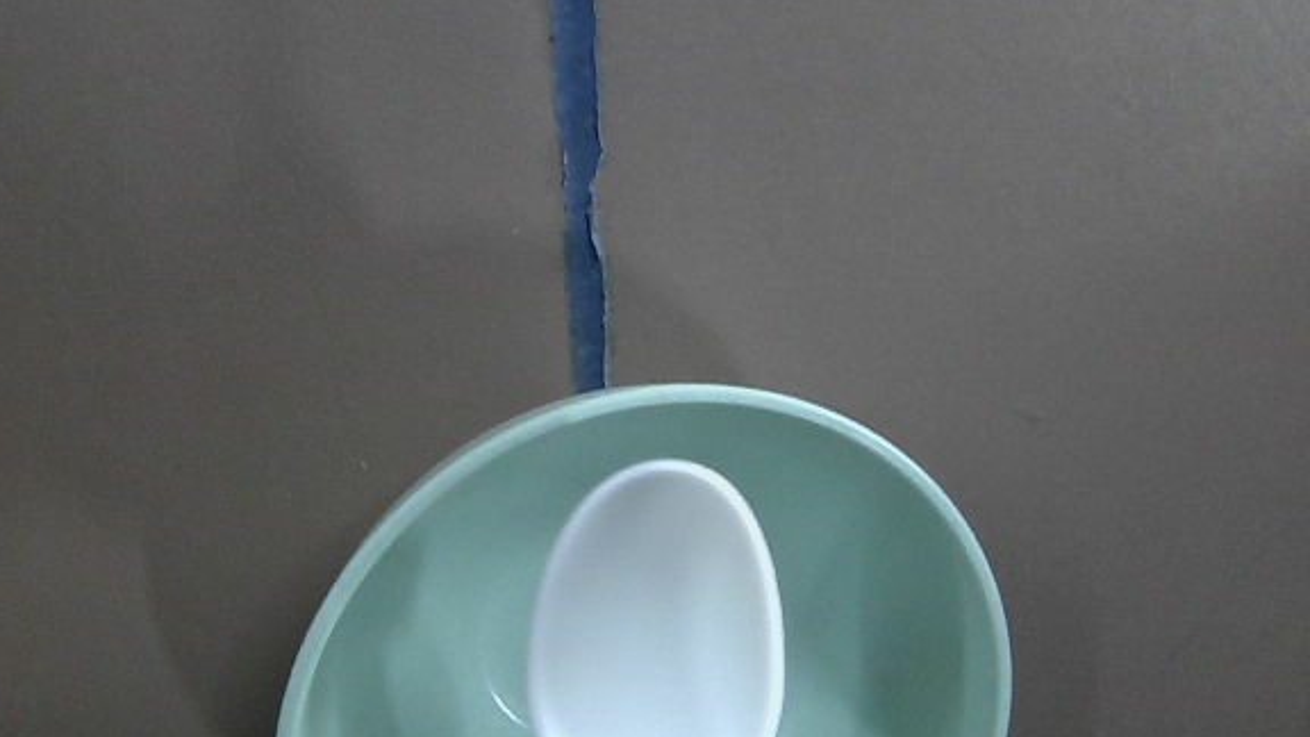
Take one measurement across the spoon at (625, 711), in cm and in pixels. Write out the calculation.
Actual span ~ 3.4 cm
Endpoints: (531, 711), (781, 711)
Span in the image = 781 - 531 = 250 px
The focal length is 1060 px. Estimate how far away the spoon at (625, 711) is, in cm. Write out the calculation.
Depth = focal length * actual span / span in the image = 1060 * 3.4 / 250 = 14.4 cm
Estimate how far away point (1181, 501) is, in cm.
26.8
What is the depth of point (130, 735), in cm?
22.2
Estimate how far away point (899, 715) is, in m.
0.222
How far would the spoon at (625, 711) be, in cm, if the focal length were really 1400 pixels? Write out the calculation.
Depth = focal length * actual span / span in the image = 1400 * 3.4 / 250 = 19.0 cm
